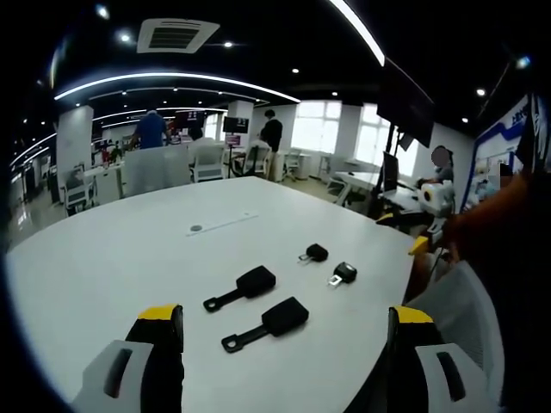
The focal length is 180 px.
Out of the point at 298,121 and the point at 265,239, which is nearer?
the point at 265,239

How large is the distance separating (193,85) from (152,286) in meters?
5.612

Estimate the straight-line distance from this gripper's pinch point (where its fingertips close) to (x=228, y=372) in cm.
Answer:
20.3

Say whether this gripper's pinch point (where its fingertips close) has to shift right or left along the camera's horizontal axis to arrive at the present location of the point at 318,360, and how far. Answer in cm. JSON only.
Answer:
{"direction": "right", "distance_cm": 5.2}

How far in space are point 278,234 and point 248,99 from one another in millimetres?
6541

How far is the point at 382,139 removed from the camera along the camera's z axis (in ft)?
11.793

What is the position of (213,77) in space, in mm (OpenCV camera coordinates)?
(-1765, -3588, 3223)

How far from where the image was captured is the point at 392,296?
14.53 inches

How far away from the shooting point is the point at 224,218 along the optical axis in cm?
65.2

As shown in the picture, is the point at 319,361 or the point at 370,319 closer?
the point at 319,361

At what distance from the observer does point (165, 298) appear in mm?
291

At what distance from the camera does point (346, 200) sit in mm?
2506

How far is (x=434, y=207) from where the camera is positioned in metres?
0.289

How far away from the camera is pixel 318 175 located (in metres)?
5.093

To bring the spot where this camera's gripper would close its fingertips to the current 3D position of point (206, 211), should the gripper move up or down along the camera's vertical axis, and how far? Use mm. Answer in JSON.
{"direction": "up", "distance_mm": 98}

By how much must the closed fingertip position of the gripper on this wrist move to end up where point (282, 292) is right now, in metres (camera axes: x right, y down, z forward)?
(-0.006, 0.094, 0.253)

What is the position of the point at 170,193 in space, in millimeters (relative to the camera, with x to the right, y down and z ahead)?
(-618, -152, 851)

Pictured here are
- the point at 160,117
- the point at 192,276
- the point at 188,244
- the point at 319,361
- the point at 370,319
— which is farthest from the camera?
the point at 160,117

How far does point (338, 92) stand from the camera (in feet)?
12.521

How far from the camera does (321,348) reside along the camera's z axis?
0.251 m

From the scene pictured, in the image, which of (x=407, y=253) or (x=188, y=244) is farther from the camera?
(x=407, y=253)

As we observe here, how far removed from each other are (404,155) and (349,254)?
4.063m

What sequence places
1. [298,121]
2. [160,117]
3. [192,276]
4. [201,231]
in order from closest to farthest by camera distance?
1. [192,276]
2. [201,231]
3. [160,117]
4. [298,121]

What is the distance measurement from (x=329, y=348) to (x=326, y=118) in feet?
17.655

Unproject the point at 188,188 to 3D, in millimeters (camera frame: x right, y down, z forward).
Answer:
(-558, -192, 946)

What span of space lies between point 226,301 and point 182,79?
18.033ft

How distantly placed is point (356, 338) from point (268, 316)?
0.564 feet
